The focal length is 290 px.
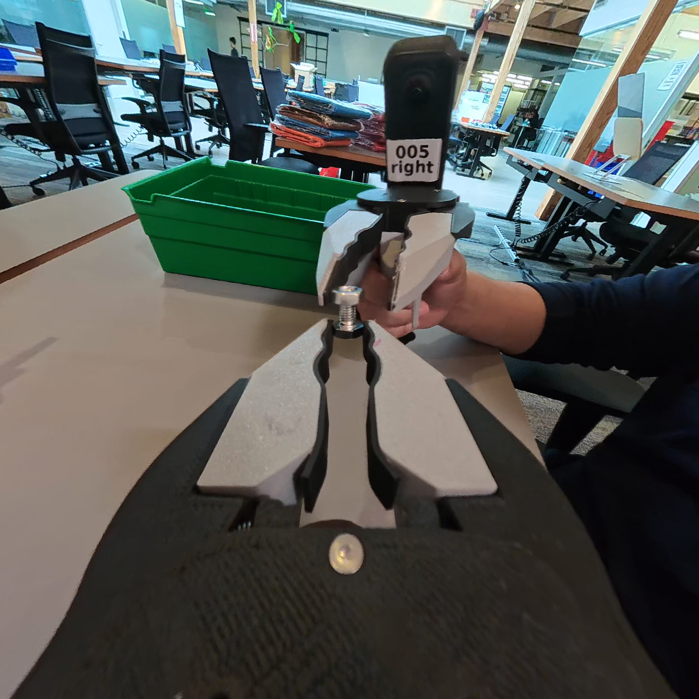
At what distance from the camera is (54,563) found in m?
0.162

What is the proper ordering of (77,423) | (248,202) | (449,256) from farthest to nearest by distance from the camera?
(248,202) > (77,423) > (449,256)

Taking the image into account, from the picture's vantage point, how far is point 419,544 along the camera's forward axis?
0.051 meters

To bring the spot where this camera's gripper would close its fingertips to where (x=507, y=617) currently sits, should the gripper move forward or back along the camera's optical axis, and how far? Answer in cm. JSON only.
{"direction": "back", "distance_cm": 11.0}

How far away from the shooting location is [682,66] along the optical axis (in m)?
3.476

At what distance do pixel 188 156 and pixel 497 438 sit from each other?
4747mm

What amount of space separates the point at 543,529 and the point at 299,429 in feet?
0.185

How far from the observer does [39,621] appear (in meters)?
0.145

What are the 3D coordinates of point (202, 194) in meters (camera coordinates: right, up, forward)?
(-0.236, 0.249, 0.470)

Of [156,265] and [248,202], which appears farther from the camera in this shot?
[248,202]

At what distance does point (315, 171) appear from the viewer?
2.157 m

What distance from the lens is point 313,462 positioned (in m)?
0.070

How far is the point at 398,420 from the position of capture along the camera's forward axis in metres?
0.080

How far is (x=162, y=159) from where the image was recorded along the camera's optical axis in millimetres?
3224

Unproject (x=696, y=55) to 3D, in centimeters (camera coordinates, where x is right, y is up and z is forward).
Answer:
(393.6, 333.3, 332.5)

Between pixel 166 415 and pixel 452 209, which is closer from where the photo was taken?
pixel 452 209

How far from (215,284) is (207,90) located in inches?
170.78

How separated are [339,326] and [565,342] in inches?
12.96

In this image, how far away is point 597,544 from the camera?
0.895 ft

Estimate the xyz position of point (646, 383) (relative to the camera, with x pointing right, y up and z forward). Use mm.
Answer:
(1304, -148, 1288)

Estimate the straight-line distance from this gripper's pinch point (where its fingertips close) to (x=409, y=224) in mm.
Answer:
72

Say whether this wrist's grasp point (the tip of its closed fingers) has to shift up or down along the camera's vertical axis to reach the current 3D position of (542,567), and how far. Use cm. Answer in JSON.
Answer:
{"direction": "down", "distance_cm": 5.3}

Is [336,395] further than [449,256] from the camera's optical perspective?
Yes

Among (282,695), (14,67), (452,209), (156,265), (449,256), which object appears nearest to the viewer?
(282,695)

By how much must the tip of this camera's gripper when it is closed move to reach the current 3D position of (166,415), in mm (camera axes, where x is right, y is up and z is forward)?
(-148, -68, 85)

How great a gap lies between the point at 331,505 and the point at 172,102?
4250 mm

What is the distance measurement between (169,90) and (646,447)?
167.72 inches
